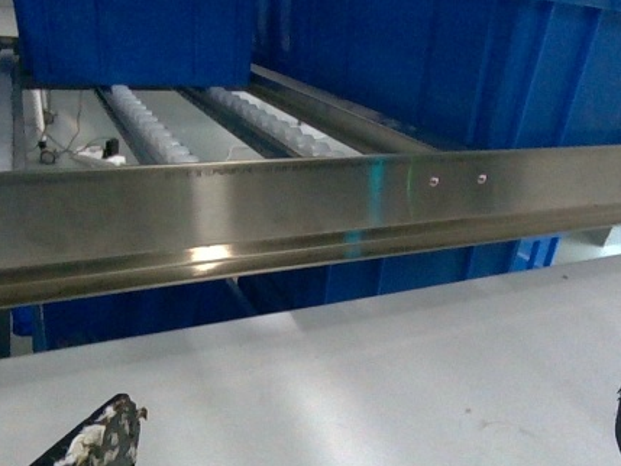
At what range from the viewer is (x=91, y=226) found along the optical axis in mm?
426

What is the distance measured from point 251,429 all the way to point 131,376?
112 millimetres

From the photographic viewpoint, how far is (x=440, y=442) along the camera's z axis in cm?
46.3

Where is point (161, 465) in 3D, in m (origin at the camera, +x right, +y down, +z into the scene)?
(-0.107, 0.167, 0.412)

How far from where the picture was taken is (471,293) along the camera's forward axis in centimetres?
66.6

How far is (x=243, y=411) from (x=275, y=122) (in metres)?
0.379

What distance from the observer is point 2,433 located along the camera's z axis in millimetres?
421

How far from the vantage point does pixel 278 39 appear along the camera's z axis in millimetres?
1007

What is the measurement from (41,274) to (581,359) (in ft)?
1.665

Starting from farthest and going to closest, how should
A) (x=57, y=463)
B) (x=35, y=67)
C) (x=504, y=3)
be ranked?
(x=35, y=67) → (x=504, y=3) → (x=57, y=463)

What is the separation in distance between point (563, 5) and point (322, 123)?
301 millimetres

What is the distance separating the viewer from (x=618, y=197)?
26.37 inches

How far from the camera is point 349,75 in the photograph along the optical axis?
2.735ft

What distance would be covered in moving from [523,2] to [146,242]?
0.395 m

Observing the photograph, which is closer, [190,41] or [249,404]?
[249,404]

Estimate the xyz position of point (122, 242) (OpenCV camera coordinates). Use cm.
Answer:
(-13.9, 0.7, 44.1)

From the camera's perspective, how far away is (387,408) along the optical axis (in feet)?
1.607

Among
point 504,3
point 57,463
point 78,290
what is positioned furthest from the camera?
point 504,3

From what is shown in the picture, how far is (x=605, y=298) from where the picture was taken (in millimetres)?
697

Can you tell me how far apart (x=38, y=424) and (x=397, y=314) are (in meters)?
0.348

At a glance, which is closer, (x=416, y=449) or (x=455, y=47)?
(x=416, y=449)

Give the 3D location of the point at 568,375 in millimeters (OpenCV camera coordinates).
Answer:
(255, 141, 560)

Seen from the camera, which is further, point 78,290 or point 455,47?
point 455,47
